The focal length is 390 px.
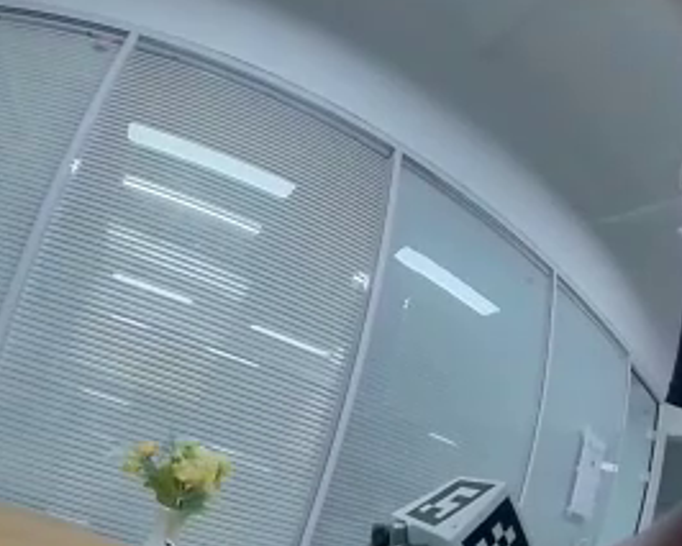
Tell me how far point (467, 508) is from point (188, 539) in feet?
3.350

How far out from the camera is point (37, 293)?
34.23 inches

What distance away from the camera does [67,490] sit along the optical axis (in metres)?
0.738

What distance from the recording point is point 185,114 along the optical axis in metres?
1.324

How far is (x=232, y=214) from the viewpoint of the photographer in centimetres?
128.2

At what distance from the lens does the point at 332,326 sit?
4.446ft

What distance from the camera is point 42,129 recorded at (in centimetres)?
103.5

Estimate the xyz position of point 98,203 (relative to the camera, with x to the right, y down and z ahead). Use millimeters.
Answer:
(-696, -255, 1054)

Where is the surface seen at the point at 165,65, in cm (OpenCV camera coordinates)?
(-56.5, -81.0, 135.7)

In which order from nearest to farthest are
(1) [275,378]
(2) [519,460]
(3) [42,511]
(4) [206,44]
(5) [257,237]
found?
1. (3) [42,511]
2. (1) [275,378]
3. (5) [257,237]
4. (4) [206,44]
5. (2) [519,460]

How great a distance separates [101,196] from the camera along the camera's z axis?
1.067 m

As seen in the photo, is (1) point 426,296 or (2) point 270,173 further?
(1) point 426,296

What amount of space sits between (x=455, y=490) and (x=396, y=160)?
5.286 ft

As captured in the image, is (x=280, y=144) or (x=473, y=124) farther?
(x=473, y=124)

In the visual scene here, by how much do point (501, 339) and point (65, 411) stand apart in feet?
5.831

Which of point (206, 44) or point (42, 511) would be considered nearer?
point (42, 511)

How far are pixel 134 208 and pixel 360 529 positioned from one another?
1.312m

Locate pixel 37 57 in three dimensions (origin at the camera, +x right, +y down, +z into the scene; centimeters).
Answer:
(-95.6, -87.7, 111.4)

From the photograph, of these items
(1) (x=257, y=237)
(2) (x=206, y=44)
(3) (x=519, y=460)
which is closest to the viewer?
(1) (x=257, y=237)

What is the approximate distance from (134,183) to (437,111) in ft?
5.048

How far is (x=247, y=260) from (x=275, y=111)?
63.8cm

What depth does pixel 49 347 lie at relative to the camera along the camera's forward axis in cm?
84.2

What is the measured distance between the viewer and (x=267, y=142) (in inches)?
57.44
